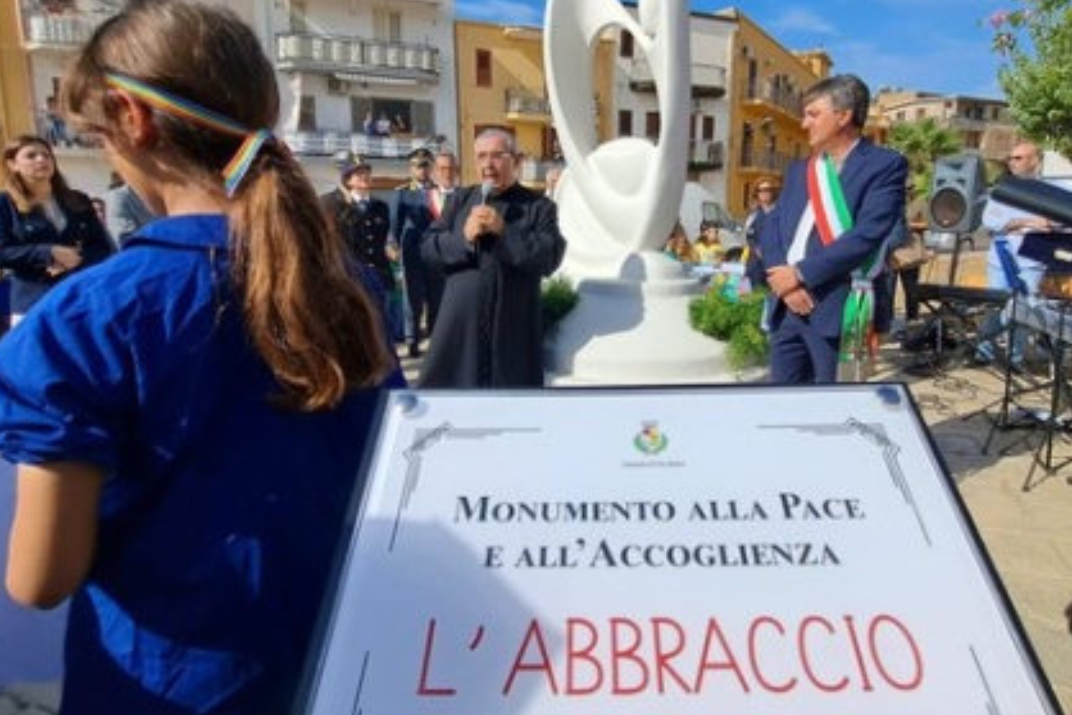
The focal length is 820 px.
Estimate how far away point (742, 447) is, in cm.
108.6
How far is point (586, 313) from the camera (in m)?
4.188
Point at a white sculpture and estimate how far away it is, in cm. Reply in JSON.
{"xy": [621, 167], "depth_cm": 467.0}
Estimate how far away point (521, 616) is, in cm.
97.2
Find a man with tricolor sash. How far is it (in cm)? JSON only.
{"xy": [829, 237], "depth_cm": 282.5}
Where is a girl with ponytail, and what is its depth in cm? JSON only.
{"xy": [185, 444], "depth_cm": 106.1}
